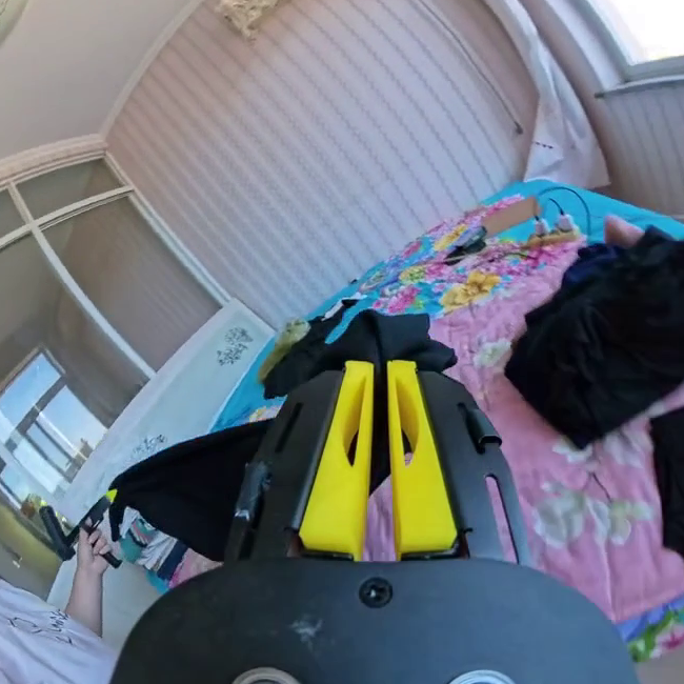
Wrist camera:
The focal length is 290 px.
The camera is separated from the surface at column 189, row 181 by 1.79 m.
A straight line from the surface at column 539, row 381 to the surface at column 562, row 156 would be 1.57 m long.
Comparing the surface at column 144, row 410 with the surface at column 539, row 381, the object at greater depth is the surface at column 144, row 410.
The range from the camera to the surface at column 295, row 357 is 1.44 m.
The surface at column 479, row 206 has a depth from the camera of 1.49 m.
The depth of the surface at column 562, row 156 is 1.13 m.
